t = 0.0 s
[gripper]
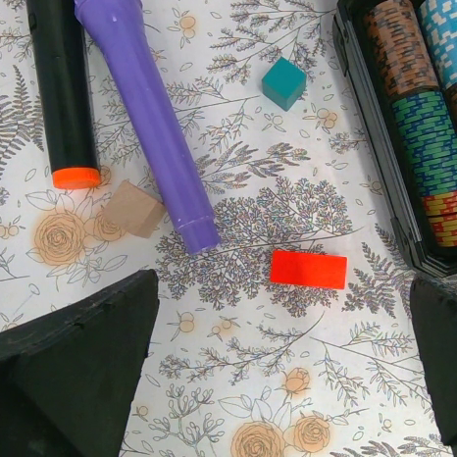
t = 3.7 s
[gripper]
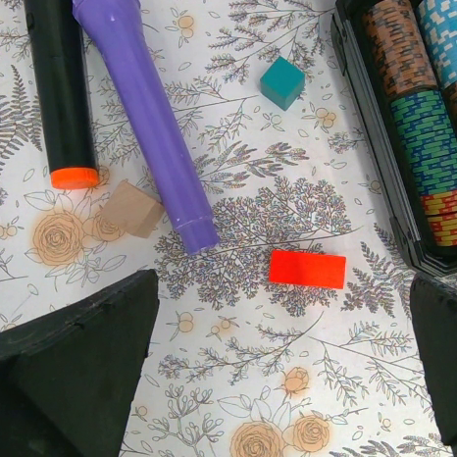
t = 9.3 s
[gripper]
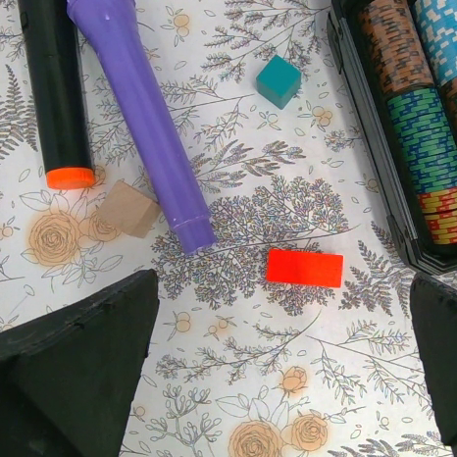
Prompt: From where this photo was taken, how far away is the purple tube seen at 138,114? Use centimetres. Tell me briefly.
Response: Maybe 30.5cm.

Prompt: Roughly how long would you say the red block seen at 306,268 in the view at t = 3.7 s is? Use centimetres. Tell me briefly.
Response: It's 5.5cm long.

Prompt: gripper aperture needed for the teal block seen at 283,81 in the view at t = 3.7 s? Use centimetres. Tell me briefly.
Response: Best guess: 3.0cm.

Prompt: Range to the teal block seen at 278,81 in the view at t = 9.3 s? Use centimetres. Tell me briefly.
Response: I'd say 31.5cm.

